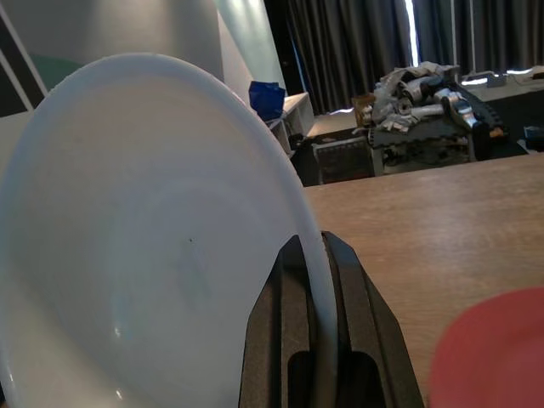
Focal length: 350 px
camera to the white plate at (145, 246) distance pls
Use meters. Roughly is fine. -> The distance from the camera to the white plate at (145, 246) is 0.15 m.
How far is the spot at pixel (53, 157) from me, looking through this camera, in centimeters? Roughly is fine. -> The distance from the camera to the spot at pixel (53, 157) is 13 cm.
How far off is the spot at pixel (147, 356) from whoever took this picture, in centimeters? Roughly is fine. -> Relative to the camera, the spot at pixel (147, 356) sits at a depth of 14 cm.
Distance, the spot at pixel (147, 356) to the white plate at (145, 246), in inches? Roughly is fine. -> The distance from the spot at pixel (147, 356) to the white plate at (145, 246) is 2 in.
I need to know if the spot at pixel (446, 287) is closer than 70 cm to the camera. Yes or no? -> yes
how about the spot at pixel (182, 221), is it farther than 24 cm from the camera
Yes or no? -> no
